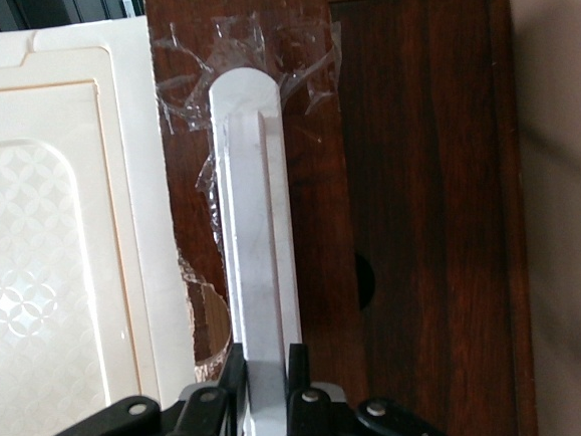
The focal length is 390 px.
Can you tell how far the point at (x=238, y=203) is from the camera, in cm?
Approx. 14.5 cm
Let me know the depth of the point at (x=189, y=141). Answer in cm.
Approx. 17.7 cm
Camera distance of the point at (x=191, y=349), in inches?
Approx. 9.7 in
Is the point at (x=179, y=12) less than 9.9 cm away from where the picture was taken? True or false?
False
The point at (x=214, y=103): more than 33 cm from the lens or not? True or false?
False
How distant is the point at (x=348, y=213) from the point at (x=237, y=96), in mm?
Approx. 73 mm
